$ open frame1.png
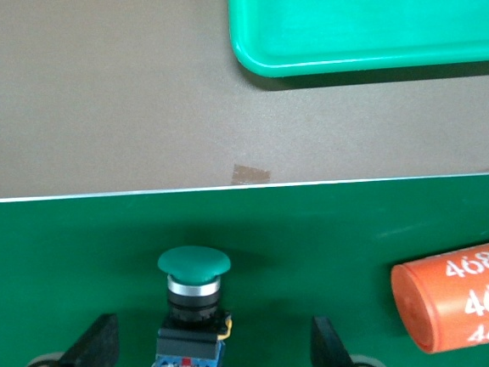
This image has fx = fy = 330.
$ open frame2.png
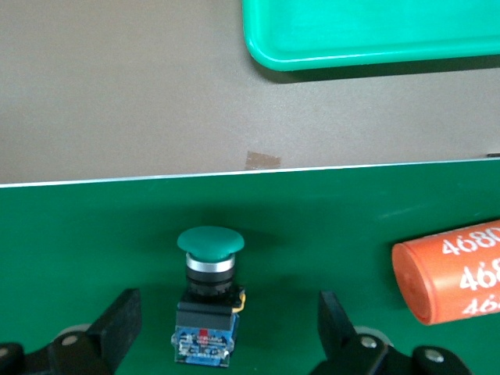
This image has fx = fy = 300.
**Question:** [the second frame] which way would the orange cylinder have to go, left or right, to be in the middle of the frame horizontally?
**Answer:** Left.

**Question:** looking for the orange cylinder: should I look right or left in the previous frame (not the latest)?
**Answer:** Right.

